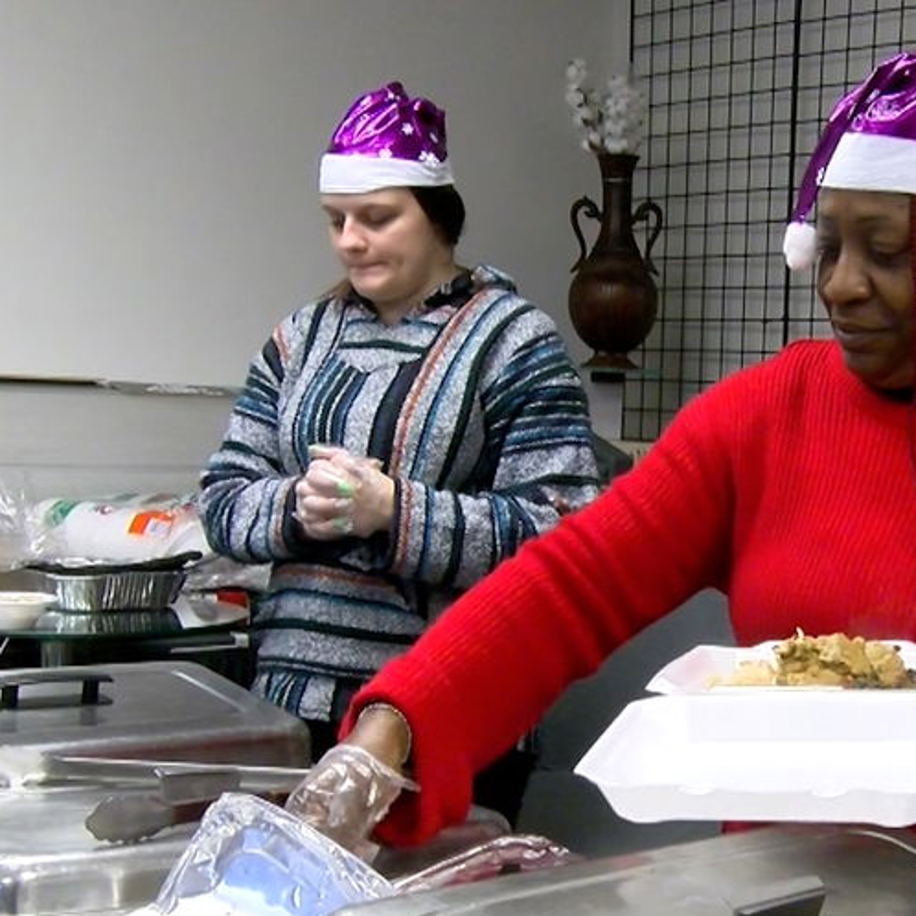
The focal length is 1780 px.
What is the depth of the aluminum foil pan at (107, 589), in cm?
220.3
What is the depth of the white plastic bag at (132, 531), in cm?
279.1
